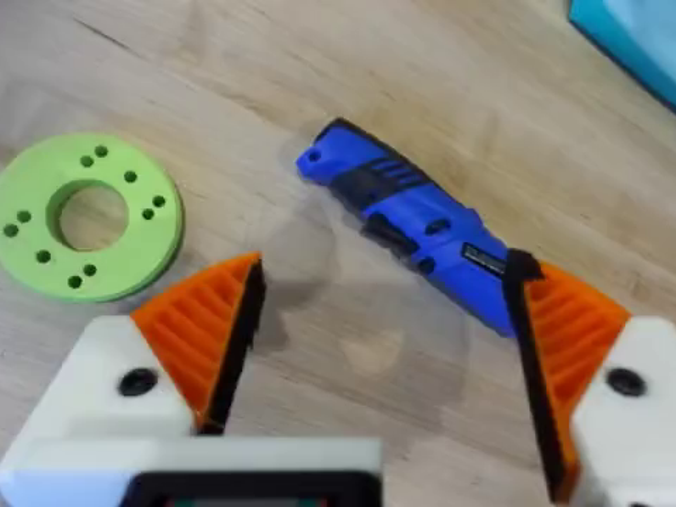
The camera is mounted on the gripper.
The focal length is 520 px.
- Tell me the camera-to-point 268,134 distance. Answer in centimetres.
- 32.2 cm
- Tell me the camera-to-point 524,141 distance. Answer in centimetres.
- 37.3 cm
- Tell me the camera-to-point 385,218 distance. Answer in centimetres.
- 30.4 cm
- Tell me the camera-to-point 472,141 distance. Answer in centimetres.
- 36.1 cm
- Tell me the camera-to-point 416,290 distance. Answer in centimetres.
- 33.8 cm
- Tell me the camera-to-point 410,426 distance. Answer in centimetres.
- 32.8 cm
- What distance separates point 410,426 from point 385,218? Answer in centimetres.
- 13.4 cm
